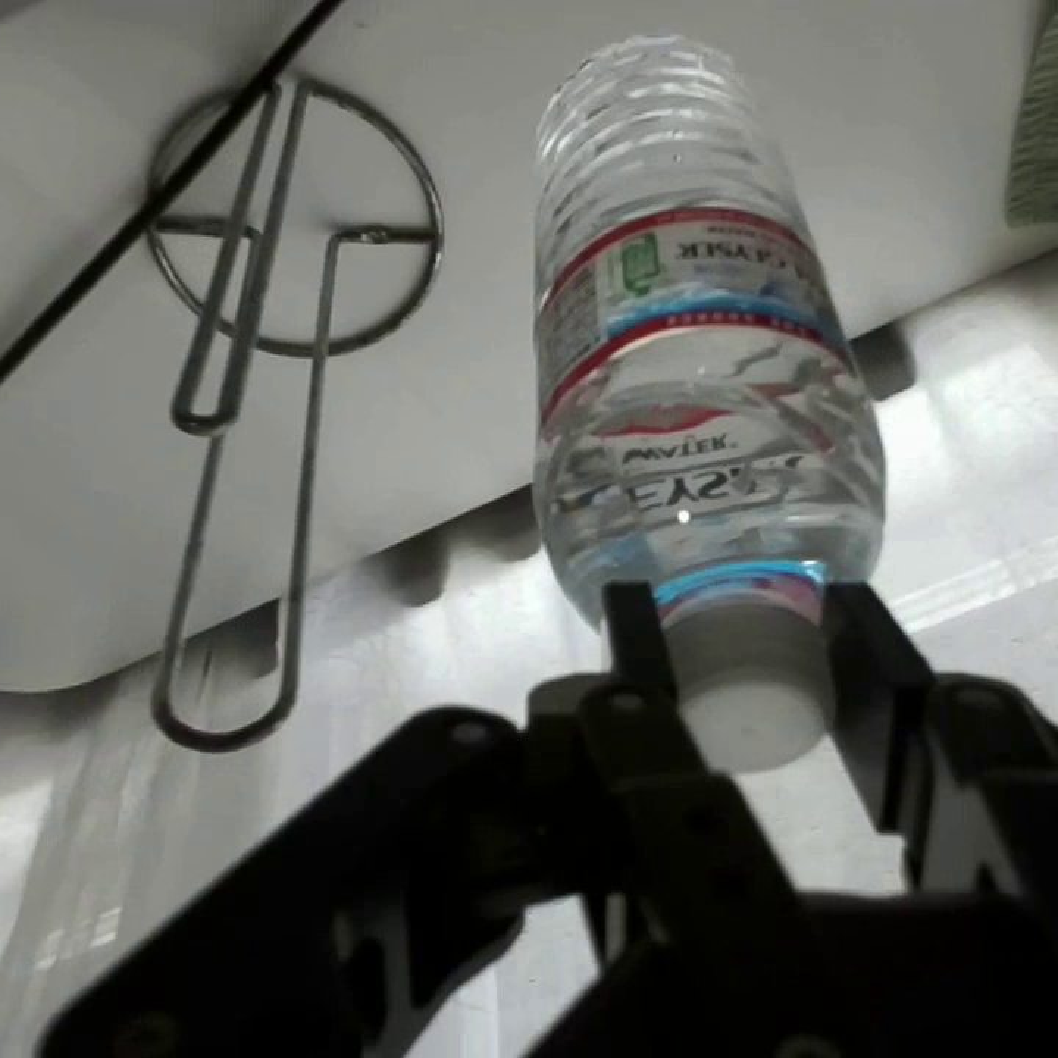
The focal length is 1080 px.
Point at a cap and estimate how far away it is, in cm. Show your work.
Pixel: (747, 644)
Edge pixels: (738, 605), (770, 768)
Size in pixels = sqrt((770 - 738)^2 + (768 - 605)^2) = 166 px
Physical size ≈ 2.5 cm
Depth = focal length * physical size / size in pixels = 1080 * 2.5 / 166 = 16.3 cm
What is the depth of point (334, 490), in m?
0.57
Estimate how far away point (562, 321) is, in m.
0.21
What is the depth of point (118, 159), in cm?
44.0
